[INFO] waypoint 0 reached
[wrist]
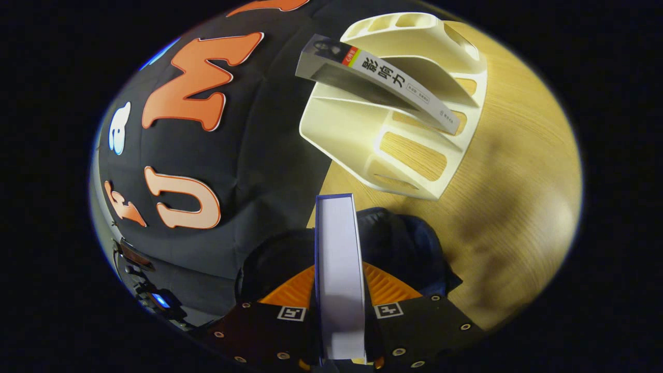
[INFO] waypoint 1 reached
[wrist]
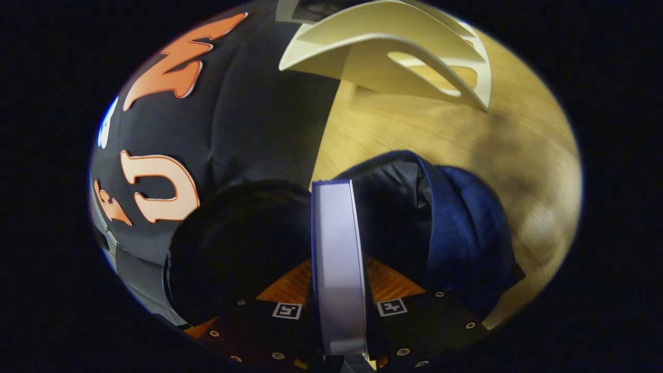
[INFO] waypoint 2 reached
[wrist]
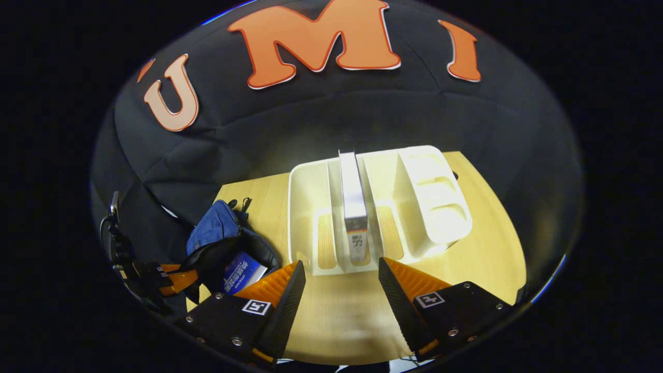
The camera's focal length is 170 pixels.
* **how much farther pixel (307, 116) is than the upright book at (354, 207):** 19.4cm.
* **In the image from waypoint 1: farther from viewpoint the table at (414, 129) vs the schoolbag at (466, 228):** The table.
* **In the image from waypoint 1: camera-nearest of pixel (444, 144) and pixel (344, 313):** Pixel (344, 313).
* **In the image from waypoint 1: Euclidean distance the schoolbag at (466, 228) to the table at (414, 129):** 14.7cm.
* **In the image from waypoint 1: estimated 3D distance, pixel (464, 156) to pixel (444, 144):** 3.0cm.
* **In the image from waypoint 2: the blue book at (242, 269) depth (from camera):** 29.9cm.
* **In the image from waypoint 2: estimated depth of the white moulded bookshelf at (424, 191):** 27.7cm.
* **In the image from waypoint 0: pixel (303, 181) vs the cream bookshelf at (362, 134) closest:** The cream bookshelf at (362, 134).
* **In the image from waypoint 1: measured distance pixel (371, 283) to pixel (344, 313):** 2.9cm.
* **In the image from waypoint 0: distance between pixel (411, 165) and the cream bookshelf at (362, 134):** 13.3cm.
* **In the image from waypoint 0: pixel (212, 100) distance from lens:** 26.9cm.
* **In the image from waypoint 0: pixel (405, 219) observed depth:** 23.0cm.
